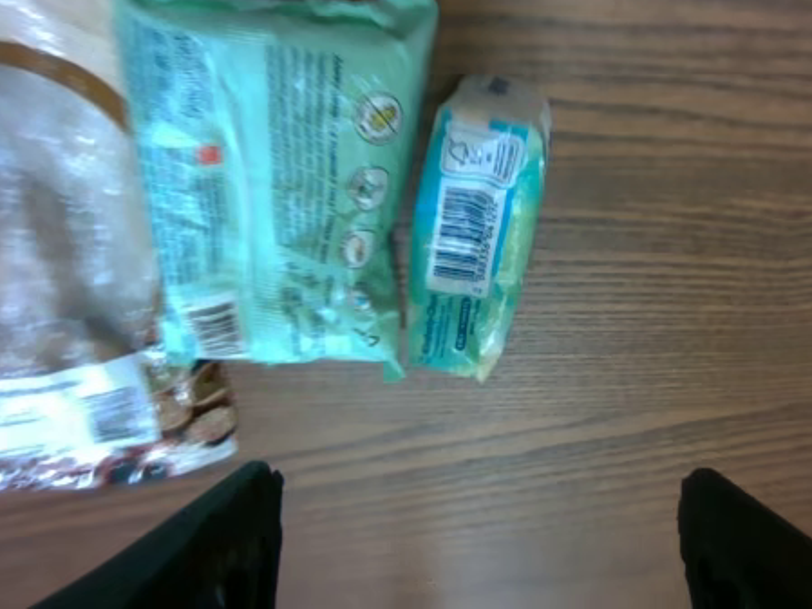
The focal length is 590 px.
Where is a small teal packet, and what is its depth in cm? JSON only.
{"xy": [471, 230], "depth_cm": 14.4}
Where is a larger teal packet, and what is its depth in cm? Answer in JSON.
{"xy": [273, 174], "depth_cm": 15.5}
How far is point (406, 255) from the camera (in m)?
0.20
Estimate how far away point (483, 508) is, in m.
0.27
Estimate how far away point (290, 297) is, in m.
0.18
